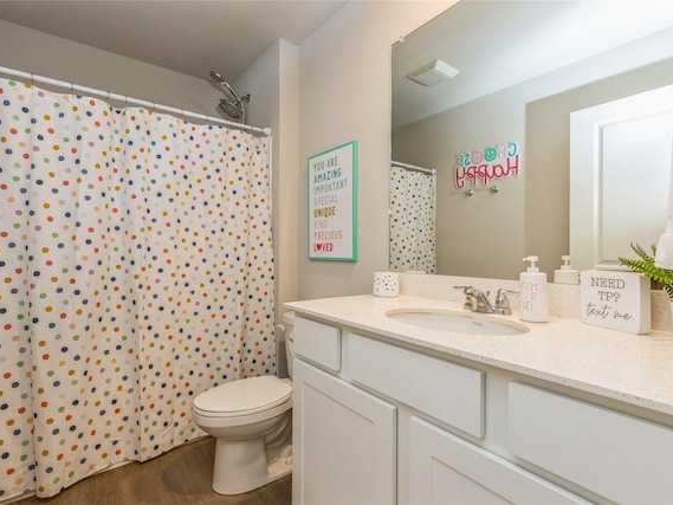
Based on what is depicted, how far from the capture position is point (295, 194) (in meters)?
2.21

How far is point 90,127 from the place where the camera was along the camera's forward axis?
63.6 inches

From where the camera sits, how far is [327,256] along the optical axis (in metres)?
1.96

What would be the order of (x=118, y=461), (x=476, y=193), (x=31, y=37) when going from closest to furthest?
(x=476, y=193) → (x=118, y=461) → (x=31, y=37)

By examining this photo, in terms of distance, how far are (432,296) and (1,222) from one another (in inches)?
74.4

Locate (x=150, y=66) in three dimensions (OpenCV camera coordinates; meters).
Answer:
(-1.38, -1.37, 2.45)

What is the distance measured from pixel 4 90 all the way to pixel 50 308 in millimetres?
964

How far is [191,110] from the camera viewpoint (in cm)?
263

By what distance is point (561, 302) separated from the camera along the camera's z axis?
1.08m

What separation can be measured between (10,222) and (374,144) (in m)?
1.69

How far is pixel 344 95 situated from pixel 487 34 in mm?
766

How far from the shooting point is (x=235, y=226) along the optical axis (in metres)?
2.06

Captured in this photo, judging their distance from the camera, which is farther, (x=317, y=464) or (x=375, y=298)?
(x=375, y=298)

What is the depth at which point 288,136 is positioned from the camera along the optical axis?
2.18 meters

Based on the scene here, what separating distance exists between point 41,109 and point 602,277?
2247mm

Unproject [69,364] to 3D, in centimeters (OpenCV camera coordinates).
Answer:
(-127, 53, 156)

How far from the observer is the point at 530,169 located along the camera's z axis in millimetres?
1169

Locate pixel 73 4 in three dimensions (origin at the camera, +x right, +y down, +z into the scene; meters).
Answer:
(-1.46, -1.38, 1.82)

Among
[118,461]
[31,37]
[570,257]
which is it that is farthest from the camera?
[31,37]

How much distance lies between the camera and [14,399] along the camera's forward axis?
4.77 feet

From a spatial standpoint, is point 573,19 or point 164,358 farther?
point 164,358

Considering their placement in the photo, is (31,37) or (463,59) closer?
(463,59)

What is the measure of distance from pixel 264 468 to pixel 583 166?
179 centimetres
